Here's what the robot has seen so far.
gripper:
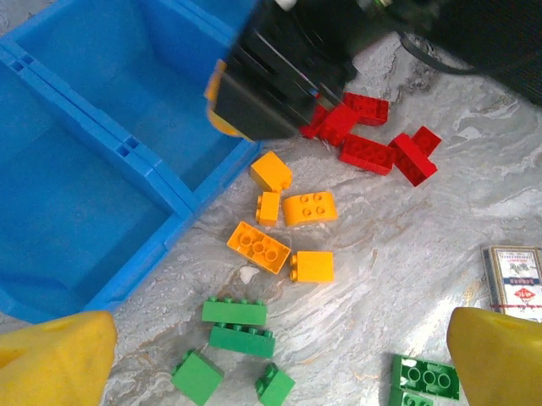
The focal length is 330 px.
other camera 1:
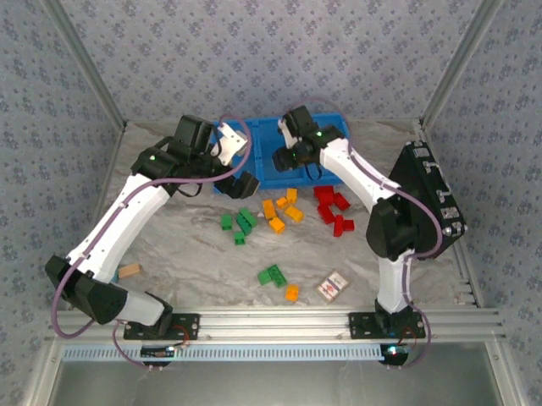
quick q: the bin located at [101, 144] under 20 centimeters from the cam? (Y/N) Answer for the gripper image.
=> N.
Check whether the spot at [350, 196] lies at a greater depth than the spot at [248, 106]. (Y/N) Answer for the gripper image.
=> Y.
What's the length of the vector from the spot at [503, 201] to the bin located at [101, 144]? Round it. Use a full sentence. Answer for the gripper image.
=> distance from the spot at [503, 201] to the bin located at [101, 144] is roughly 48 centimeters
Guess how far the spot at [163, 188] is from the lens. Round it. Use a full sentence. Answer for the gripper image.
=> The scene depth at the spot at [163, 188] is 30 centimeters.
